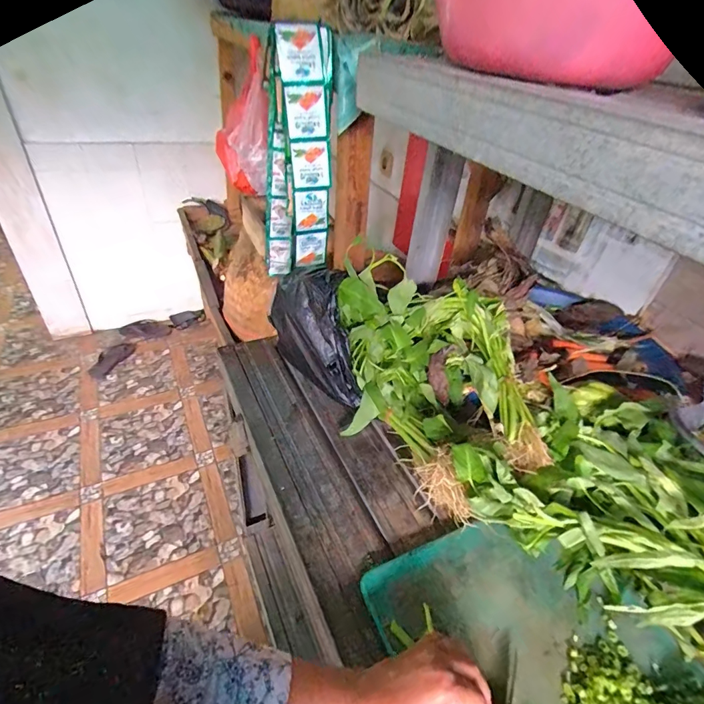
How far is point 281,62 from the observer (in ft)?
2.273

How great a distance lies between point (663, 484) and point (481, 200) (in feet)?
2.448

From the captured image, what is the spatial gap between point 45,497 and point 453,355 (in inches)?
60.84

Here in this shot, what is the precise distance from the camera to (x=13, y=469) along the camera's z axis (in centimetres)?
151.0

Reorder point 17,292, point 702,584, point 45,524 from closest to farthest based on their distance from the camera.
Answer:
point 702,584
point 45,524
point 17,292

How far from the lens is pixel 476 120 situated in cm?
42.2

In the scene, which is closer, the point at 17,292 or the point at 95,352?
the point at 95,352

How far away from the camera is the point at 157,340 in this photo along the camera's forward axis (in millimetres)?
2112

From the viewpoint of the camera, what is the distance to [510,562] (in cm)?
50.0

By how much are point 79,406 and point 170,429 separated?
0.417 meters

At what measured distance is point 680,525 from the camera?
0.518 meters

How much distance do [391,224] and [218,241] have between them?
0.722 meters

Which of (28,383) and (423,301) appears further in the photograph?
(28,383)

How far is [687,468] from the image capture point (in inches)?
22.16

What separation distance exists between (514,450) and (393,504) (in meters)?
0.192

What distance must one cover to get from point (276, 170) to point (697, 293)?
0.903 m

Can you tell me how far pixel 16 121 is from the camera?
1575 millimetres

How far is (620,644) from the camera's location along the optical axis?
0.440 meters

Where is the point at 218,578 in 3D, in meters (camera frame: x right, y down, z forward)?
(-0.424, 0.719, 1.301)

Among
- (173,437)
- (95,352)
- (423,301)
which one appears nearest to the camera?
(423,301)

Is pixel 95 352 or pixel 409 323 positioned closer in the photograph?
pixel 409 323

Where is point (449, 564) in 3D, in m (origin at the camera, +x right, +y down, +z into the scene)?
(0.115, 0.253, 0.488)

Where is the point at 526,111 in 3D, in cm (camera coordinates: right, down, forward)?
(16.0, -22.0, 37.5)
